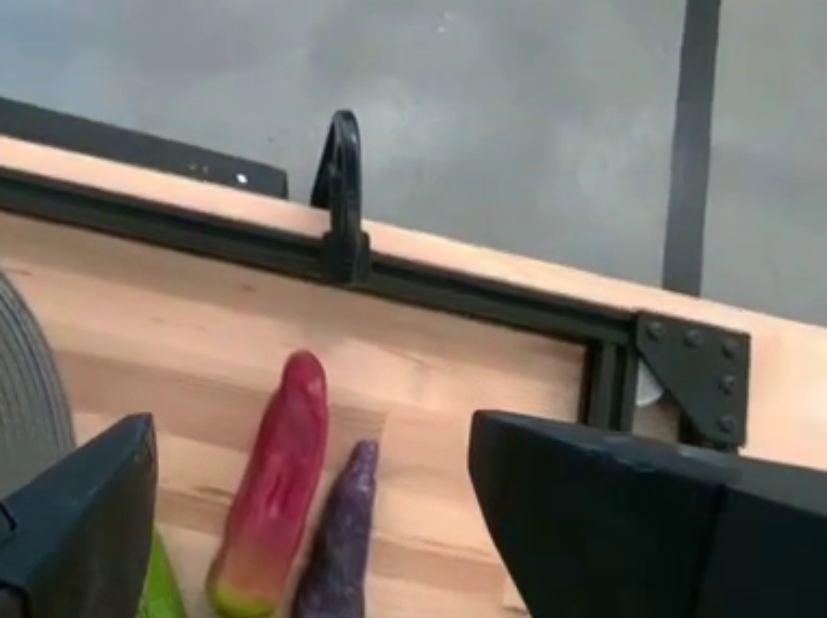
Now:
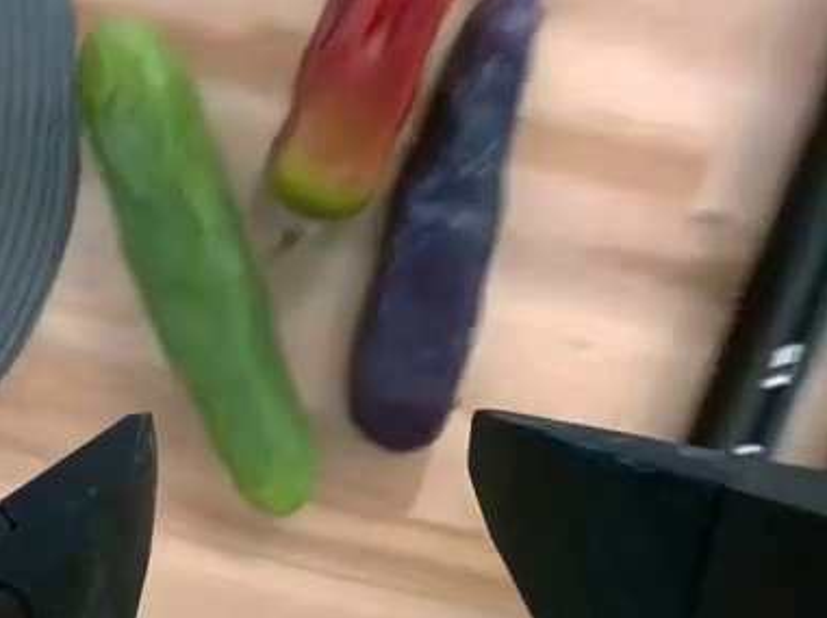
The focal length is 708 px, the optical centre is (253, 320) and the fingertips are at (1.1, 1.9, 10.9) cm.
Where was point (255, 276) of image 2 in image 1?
out of view
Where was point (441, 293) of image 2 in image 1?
out of view
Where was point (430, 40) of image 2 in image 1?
[311, 496]
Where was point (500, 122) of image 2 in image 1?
[358, 553]
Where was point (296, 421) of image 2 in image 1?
out of view
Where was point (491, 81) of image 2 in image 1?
[350, 528]
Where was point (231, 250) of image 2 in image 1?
out of view
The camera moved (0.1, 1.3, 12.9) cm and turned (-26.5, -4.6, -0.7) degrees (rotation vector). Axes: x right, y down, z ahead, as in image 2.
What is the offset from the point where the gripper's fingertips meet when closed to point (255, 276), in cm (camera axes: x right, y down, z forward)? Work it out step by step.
Match in image 1: out of view, so can't triangulate
Estimated depth ≈ 22.8 cm
Right of the camera = (x − centre x) × depth / focal length = (255 − 253) × 22.8 / 708 = 0.1 cm
Down from the camera = (y − centre y) × depth / focal length = (276 − 320) × 22.8 / 708 = -1.4 cm
From the fingertips = (right, down, depth) − fingertips = (0.1, -1.4, 22.8) − (1.1, 1.9, 10.9) = (-1.0, -3.3, 11.9) cm
Between the fingers? no
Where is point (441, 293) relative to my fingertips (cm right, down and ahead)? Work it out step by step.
Match in image 1: out of view, so can't triangulate
Estimated depth ≈ 21.9 cm
Right of the camera = (x − centre x) × depth / focal length = (441 − 253) × 21.9 / 708 = 5.8 cm
Down from the camera = (y − centre y) × depth / focal length = (293 − 320) × 21.9 / 708 = -0.8 cm
From the fingertips = (right, down, depth) − fingertips = (5.8, -0.8, 21.9) − (1.1, 1.9, 10.9) = (4.7, -2.7, 11.0) cm
Between the fingers? no
